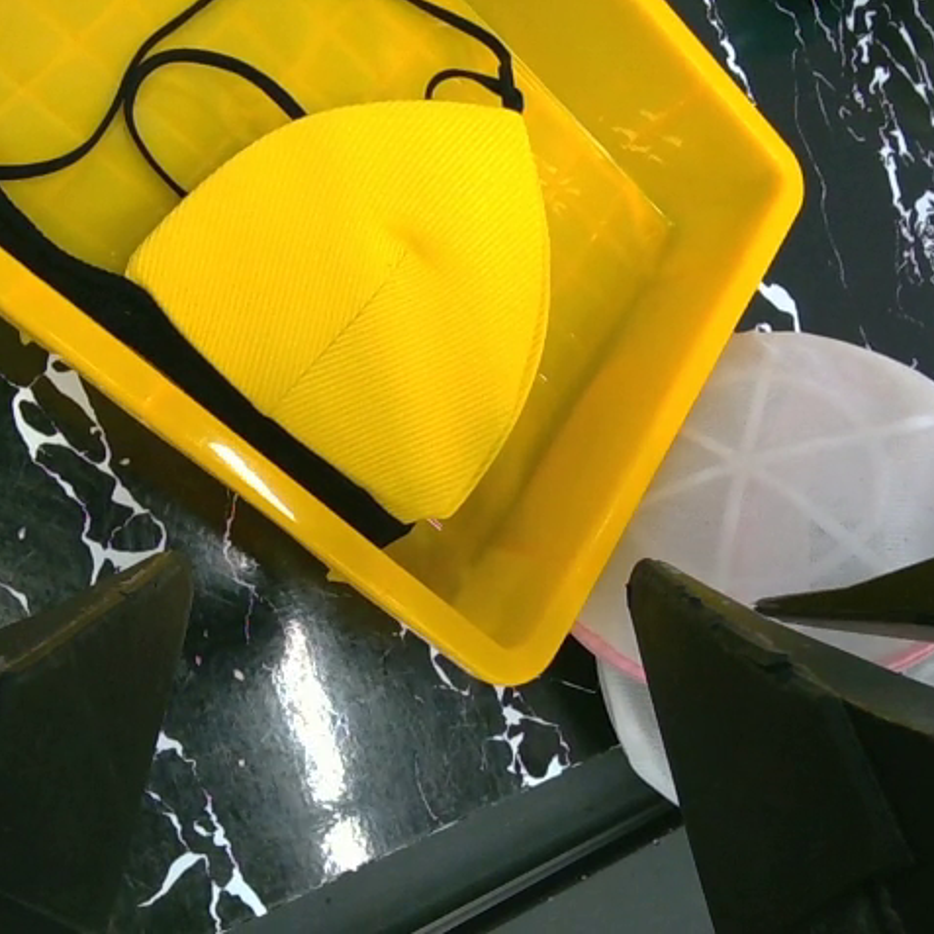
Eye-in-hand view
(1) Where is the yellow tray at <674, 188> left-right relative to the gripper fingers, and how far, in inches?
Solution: 4 inches to the right
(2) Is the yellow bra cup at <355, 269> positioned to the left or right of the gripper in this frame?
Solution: left
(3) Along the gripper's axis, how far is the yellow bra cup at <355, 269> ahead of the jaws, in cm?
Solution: approximately 13 centimetres
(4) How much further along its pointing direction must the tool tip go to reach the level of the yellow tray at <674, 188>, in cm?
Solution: approximately 24 centimetres
